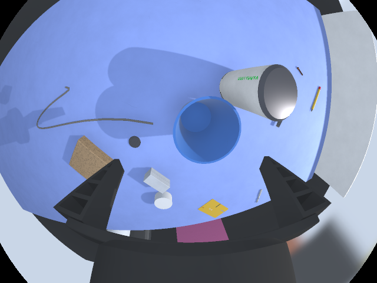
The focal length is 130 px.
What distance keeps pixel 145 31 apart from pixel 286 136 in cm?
39.4

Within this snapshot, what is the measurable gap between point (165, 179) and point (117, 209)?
19.4cm

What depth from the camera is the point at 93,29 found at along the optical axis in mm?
138

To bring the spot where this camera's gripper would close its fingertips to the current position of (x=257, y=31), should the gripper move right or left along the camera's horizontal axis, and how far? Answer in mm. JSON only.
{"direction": "right", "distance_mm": 139}

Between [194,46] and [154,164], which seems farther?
[154,164]

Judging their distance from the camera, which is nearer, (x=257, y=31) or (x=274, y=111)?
(x=274, y=111)

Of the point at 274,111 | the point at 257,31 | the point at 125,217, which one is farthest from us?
the point at 125,217

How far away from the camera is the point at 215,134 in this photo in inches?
8.41

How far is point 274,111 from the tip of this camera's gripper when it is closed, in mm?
106

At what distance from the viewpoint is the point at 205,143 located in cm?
20.9

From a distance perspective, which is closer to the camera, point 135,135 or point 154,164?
point 135,135

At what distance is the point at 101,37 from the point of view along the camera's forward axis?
0.494ft

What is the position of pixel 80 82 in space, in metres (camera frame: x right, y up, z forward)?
(-0.207, 0.111, 0.176)

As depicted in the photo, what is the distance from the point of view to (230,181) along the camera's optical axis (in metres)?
0.312

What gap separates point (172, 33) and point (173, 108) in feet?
0.449

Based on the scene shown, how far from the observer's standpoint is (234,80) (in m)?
0.162

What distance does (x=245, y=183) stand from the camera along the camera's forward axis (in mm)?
324

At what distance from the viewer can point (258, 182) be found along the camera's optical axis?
1.095 feet

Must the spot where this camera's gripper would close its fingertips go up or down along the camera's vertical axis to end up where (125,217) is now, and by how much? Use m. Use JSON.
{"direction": "down", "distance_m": 0.208}

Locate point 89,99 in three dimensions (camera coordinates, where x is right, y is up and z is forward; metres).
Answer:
(-0.185, 0.079, 0.193)

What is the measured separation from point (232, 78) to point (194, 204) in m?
0.308

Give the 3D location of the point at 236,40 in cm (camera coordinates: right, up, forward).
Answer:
(9.0, 18.8, 18.7)

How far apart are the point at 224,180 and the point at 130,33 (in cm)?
36.8

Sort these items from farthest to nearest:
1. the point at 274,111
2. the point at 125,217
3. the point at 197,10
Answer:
the point at 125,217
the point at 197,10
the point at 274,111

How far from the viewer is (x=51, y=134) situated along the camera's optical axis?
198 mm

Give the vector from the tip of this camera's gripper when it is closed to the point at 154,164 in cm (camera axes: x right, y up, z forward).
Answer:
(-7.1, -2.9, 17.3)

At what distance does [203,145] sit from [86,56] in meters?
0.272
